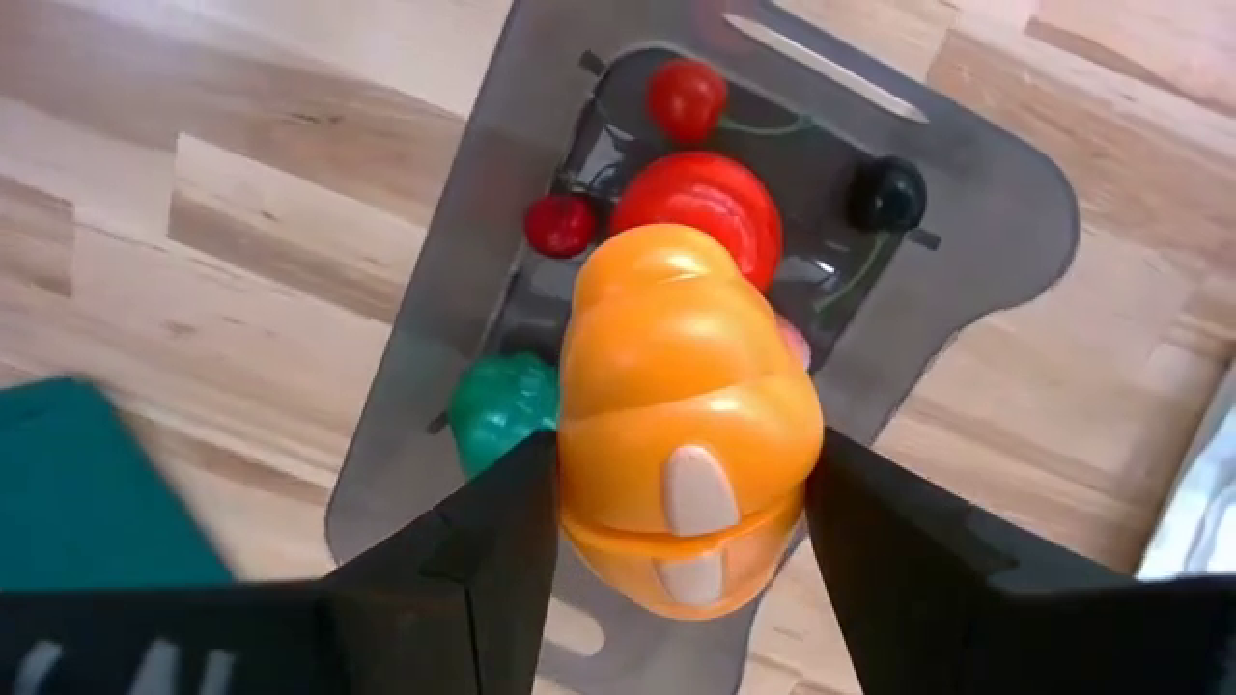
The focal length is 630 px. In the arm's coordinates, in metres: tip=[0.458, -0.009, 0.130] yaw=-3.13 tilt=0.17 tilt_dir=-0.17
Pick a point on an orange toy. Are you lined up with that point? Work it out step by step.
Orange toy: pixel (692, 417)
Where the gripper would land: (692, 456)
Error right in the image ~ 0.001 m
Error up in the image ~ 0.016 m
Image right, in the arm's axes = (cos(yaw), sin(yaw)) = (cos(-3.13), sin(-3.13)) = (-1.000, -0.012)
Image up, in the arm's axes = (-sin(yaw), cos(yaw)) = (0.012, -1.000)
Move = error right * image right + error up * image up = 0.001 * (-1.000, -0.012) + 0.016 * (0.012, -1.000) = (-0.001, -0.016) m
New position = tip + move = (0.458, -0.009) + (-0.001, -0.016) = (0.457, -0.025) m
Distance to move = sqrt((-0.001)**2 + (-0.016)**2) = 0.016 m
Lined up (within 0.02 m)? 0.016 < 0.02, so yes
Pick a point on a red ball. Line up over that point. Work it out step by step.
Red ball: pixel (561, 219)
Where the gripper would land: (692, 456)
Error right in the image ~ -0.054 m
Error up in the image ~ 0.027 m
Image right, in the arm's axes = (cos(yaw), sin(yaw)) = (cos(-3.13), sin(-3.13)) = (-1.000, -0.012)
Image up, in the arm's axes = (-sin(yaw), cos(yaw)) = (0.012, -1.000)
Move = error right * image right + error up * image up = -0.054 * (-1.000, -0.012) + 0.027 * (0.012, -1.000) = (0.054, -0.026) m
New position = tip + move = (0.458, -0.009) + (0.054, -0.026) = (0.512, -0.035) m
Distance to move = sqrt(0.054**2 + (-0.026)**2) = 0.060 m
Already lined up (within 0.02 m)? 0.060 >= 0.02, so no
